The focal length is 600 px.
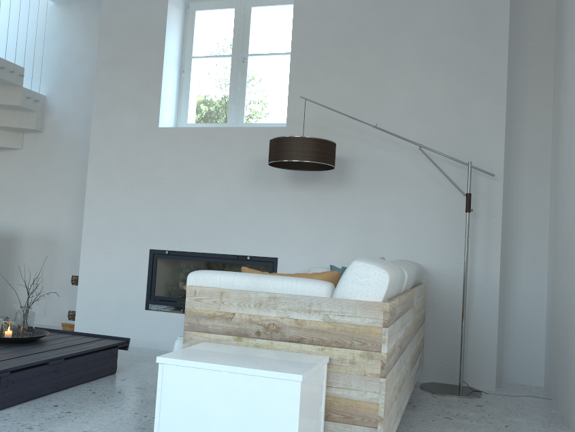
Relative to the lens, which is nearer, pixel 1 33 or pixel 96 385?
pixel 96 385

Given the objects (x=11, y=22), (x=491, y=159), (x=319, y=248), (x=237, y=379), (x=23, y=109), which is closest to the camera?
(x=237, y=379)

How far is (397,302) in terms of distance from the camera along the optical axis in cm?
245

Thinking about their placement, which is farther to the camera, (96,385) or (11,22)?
(11,22)

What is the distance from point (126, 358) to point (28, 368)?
4.36ft

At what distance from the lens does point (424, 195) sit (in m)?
4.38

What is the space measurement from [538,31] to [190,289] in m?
3.62

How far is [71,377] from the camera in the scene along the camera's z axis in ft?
11.3

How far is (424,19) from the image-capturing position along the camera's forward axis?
4.47m

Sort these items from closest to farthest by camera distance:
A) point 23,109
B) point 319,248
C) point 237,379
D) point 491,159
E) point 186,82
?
point 237,379, point 491,159, point 319,248, point 186,82, point 23,109

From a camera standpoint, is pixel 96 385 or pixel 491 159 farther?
pixel 491 159

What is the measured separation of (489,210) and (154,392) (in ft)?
8.33

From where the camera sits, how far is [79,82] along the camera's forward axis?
5922 mm

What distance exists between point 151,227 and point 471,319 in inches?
102

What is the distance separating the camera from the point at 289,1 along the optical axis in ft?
16.8

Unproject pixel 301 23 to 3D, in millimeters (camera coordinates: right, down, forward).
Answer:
(112, -1515, 4743)

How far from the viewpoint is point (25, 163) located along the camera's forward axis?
603 centimetres

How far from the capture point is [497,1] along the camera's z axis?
4.34 m

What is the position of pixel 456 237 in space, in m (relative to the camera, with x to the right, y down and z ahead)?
(1.19, 0.15, 4.30)

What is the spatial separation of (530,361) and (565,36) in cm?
230

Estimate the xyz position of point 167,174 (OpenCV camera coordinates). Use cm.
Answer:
(-100, -35, 498)

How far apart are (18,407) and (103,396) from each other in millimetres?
455

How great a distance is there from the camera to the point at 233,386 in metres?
1.91
